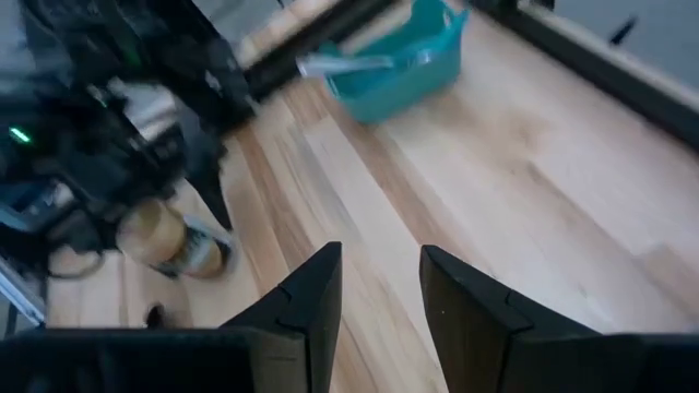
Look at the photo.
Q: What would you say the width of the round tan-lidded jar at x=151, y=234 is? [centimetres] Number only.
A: 6.3
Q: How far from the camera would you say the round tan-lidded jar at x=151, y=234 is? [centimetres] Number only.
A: 35.8
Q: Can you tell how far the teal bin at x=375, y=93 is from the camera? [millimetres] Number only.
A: 385
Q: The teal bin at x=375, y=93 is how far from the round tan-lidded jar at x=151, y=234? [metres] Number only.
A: 0.275
